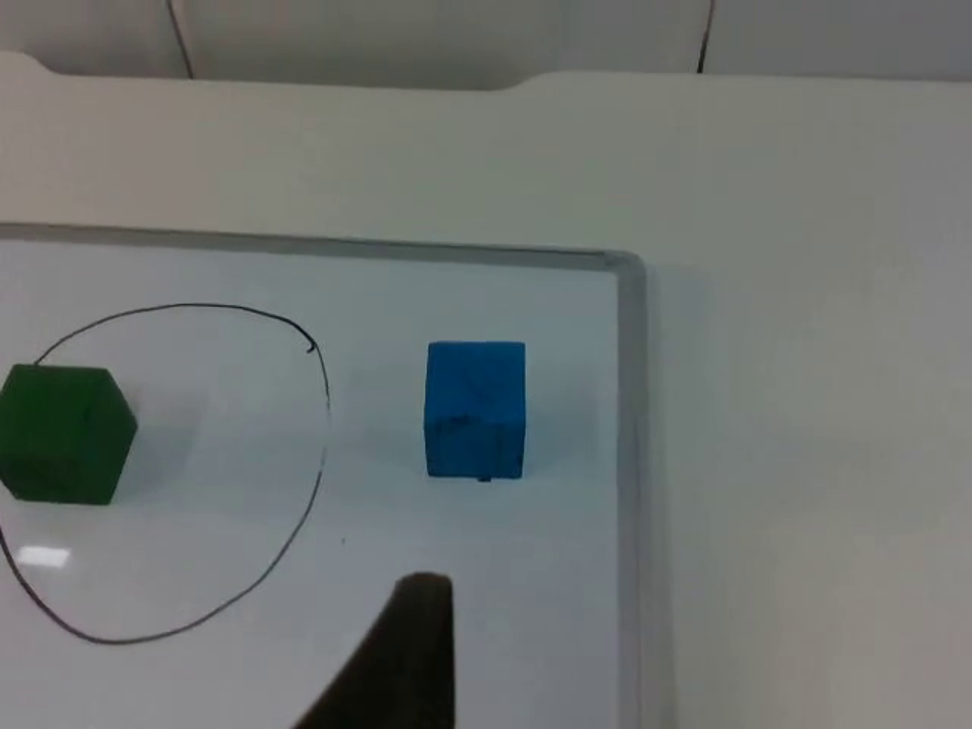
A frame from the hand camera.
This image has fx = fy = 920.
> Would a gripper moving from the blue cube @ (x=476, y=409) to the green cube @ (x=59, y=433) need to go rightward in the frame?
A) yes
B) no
B
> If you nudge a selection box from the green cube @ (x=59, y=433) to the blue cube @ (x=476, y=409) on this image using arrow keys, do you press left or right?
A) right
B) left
A
